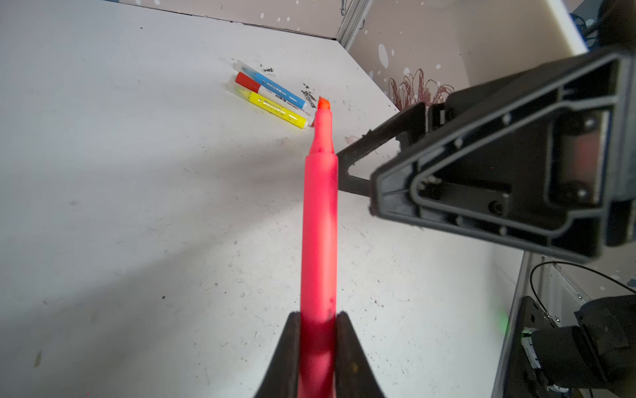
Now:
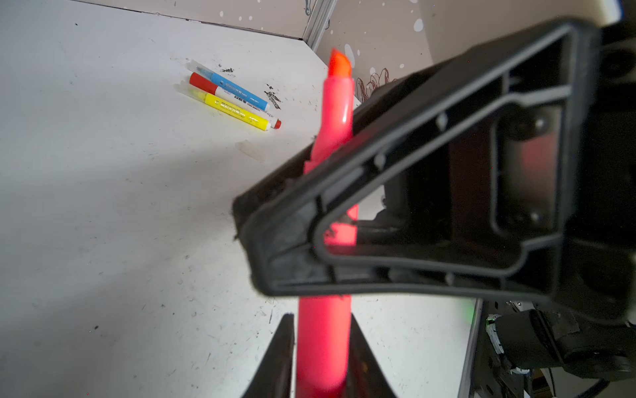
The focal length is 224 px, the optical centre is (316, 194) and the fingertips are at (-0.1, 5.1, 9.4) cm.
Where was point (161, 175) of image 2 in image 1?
[213, 167]
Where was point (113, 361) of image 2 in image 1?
[177, 329]
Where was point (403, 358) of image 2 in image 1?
[434, 359]
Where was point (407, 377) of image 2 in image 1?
[438, 379]
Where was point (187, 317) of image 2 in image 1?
[236, 297]
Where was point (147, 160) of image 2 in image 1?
[201, 152]
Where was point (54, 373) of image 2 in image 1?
[131, 334]
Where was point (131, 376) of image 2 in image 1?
[191, 343]
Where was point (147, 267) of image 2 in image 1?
[203, 248]
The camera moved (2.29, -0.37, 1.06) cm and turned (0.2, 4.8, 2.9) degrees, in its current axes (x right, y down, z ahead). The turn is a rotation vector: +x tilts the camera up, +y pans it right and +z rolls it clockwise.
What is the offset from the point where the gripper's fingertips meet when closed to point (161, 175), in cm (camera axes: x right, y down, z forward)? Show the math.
Same point in image 1: (213, 167)
Lens distortion: small
Without the rotation = (213, 167) rotated by (-0.2, -4.8, -2.9) degrees = (188, 173)
Parallax in x = 188 - 161 = 27 px
Pixels from centre = 188 - 316 = -128 px
Depth = (focal length × move right - pixels from centre × move ahead) / parallax = (224 × 2.29 - (-128) × 1.06) / 27 = (512.96 - (-135.68)) / 27 = 648.64 / 27 = 24.0 cm
Right of the camera = (x - centre x) × depth / focal length = (161 - 316) × 24.0 / 224 = -16.6 cm
Down from the camera = (y - centre y) × depth / focal length = (175 - 194) × 24.0 / 224 = -2.0 cm
From the fingertips = (right, down, depth) - fingertips = (-16.6, -2.0, 24.0) - (-0.1, 5.1, 9.4) = (-16.5, -7.1, 14.6) cm
Between the fingers? no
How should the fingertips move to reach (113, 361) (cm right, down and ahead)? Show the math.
Same point in image 1: (177, 329)
Lens distortion: small
Without the rotation = (177, 329) rotated by (-0.2, -4.8, -2.9) degrees = (157, 346)
Parallax in x = 157 - 113 = 44 px
Pixels from centre = 157 - 316 = -159 px
Depth = (focal length × move right - pixels from centre × move ahead) / parallax = (224 × 2.29 - (-159) × 1.06) / 44 = (512.96 - (-168.54)) / 44 = 681.5 / 44 = 15.5 cm
Right of the camera ≈ -14.1 cm
Down from the camera ≈ 10.9 cm
From the fingertips = (right, down, depth) - fingertips = (-14.1, 10.9, 15.5) - (-0.1, 5.1, 9.4) = (-14.0, 5.8, 6.1) cm
Between the fingers? no
